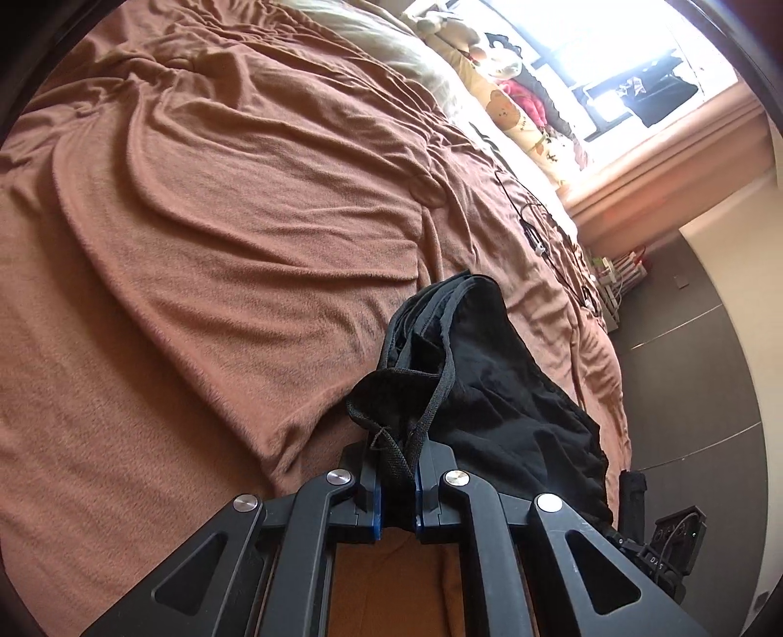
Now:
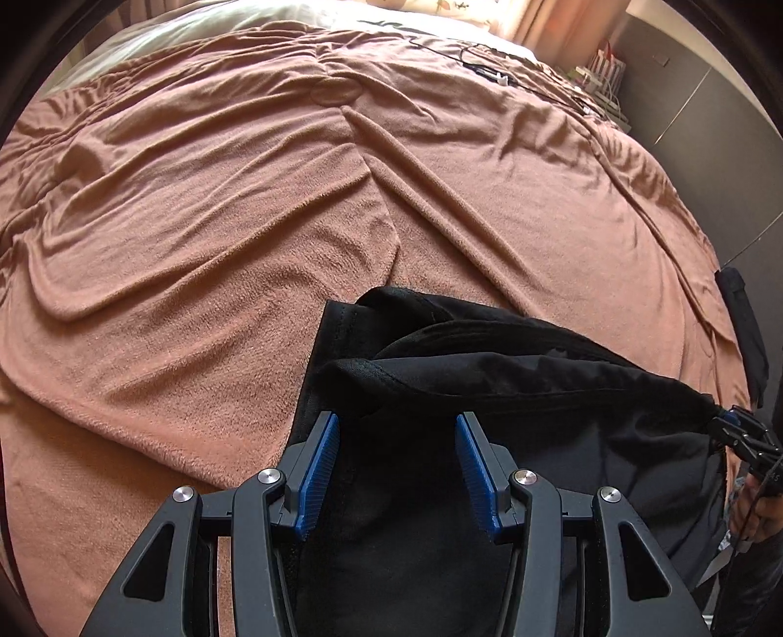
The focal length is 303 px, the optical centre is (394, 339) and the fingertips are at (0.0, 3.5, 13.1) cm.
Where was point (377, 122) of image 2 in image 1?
[439, 238]
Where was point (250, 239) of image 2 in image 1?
[329, 274]
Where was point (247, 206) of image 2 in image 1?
[332, 243]
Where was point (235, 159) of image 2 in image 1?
[337, 194]
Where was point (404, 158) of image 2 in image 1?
[440, 279]
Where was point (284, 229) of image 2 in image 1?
[350, 282]
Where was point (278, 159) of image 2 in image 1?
[365, 220]
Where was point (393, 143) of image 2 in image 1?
[439, 263]
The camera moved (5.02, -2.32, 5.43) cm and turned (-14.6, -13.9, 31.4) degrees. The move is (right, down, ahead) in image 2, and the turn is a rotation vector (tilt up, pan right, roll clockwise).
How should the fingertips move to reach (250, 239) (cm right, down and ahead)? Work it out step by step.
Same point in image 1: (329, 274)
Lens distortion: too large to triangulate
Estimated depth ≈ 15.1 cm
Right of the camera ≈ -8.1 cm
Down from the camera ≈ -5.7 cm
From the fingertips = (right, down, depth) − fingertips = (-8.1, -5.7, 15.1) − (0.0, 3.5, 13.1) = (-8.1, -9.2, 2.0) cm
Would closing now pinch that exact spot? no
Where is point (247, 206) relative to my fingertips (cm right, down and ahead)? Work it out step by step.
Same point in image 1: (332, 243)
Lens distortion: too large to triangulate
Estimated depth ≈ 16.9 cm
Right of the camera ≈ -9.7 cm
Down from the camera ≈ -8.8 cm
From the fingertips = (right, down, depth) − fingertips = (-9.7, -8.8, 16.9) − (0.0, 3.5, 13.1) = (-9.7, -12.3, 3.8) cm
Would closing now pinch that exact spot? no
